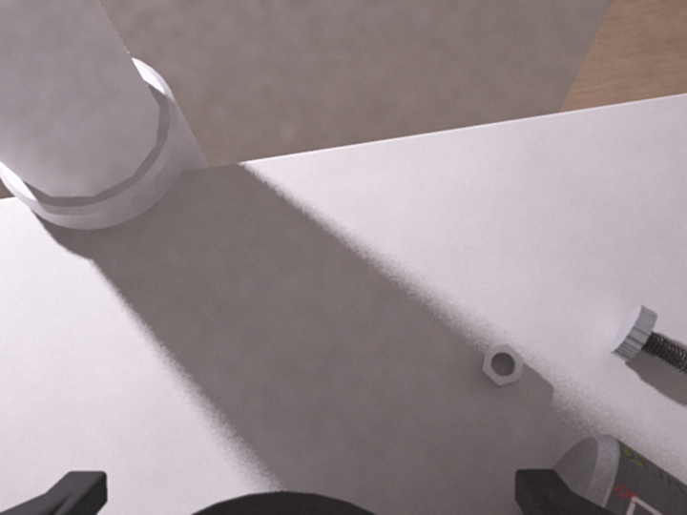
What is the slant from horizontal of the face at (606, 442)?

72 degrees.

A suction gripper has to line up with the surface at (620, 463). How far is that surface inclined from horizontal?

46 degrees.

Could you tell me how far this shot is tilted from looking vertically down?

20 degrees.

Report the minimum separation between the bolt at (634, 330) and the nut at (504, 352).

36 millimetres.

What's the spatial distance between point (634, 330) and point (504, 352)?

53 millimetres.

